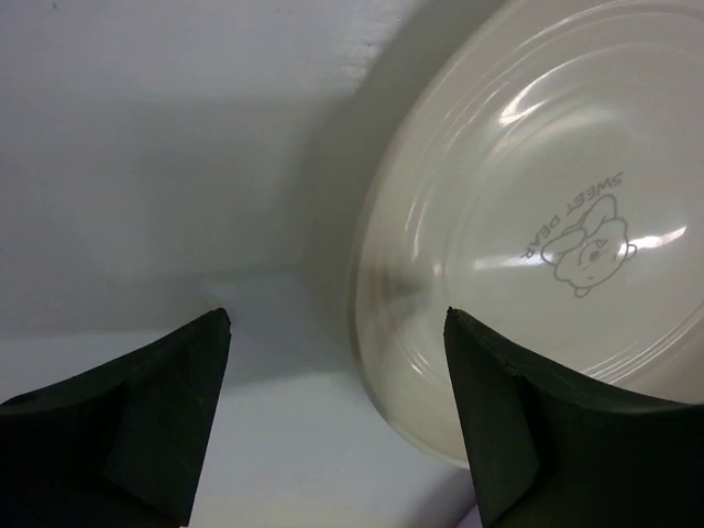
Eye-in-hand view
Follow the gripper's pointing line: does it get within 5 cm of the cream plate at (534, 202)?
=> no
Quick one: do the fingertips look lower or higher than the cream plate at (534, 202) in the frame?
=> lower
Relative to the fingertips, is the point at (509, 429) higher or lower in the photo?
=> lower
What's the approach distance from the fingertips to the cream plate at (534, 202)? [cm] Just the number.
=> 3.1
